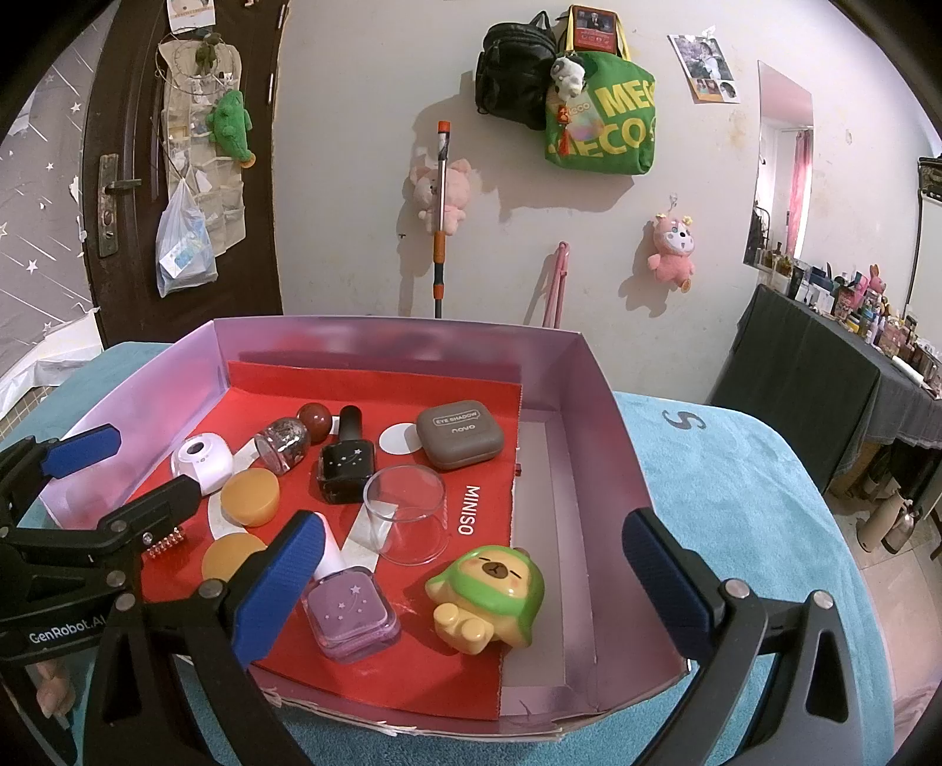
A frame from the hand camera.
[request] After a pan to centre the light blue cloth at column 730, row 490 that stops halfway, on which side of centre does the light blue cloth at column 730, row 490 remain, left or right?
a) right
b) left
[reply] a
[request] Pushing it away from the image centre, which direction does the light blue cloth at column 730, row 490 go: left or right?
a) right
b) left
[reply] a
